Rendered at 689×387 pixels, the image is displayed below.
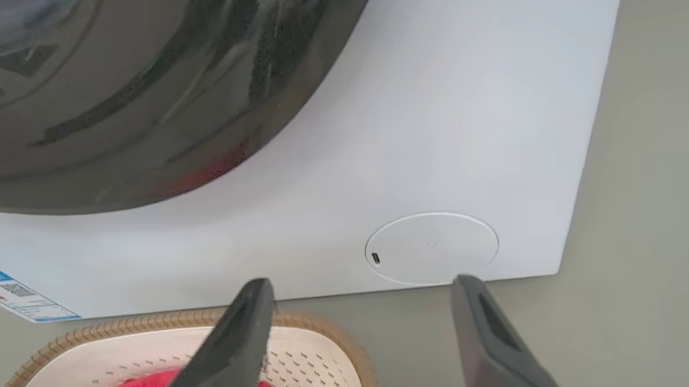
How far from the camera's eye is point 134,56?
0.624 ft

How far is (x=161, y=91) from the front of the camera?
0.661ft

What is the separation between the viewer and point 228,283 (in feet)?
1.322

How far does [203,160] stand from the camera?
23.7 cm

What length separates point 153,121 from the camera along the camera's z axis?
0.215 m

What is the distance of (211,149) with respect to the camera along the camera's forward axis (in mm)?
229

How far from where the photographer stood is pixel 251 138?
225 millimetres

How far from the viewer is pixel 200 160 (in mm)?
237
